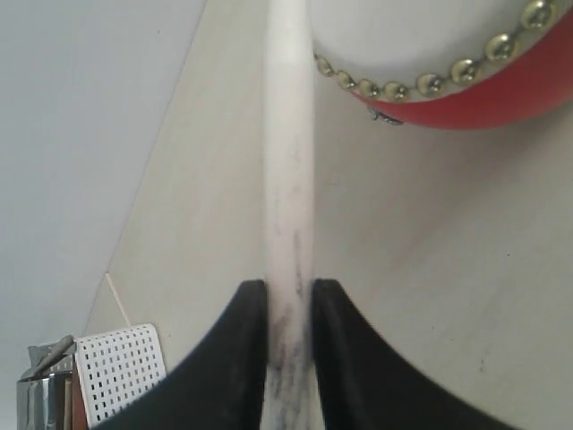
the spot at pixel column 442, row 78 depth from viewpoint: 0.146 metres
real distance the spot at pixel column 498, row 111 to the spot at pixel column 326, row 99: 0.156 metres
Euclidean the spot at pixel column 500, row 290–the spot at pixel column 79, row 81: 0.362 metres
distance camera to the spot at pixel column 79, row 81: 0.386 metres
